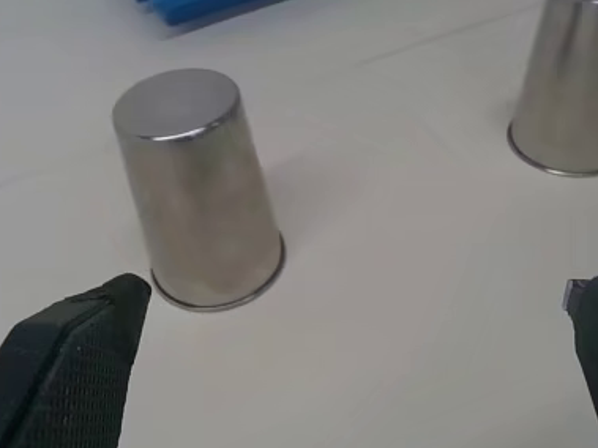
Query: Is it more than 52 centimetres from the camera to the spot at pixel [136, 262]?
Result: nope
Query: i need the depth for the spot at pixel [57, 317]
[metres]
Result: I'd say 0.080 metres.
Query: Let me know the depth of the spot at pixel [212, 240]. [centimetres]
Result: The camera is 24.2 centimetres from the spot at pixel [212, 240].
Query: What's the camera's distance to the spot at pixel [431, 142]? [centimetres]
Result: Estimated at 32.3 centimetres.
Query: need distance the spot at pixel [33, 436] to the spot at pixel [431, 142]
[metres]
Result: Around 0.284 metres.
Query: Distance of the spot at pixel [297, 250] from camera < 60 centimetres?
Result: yep
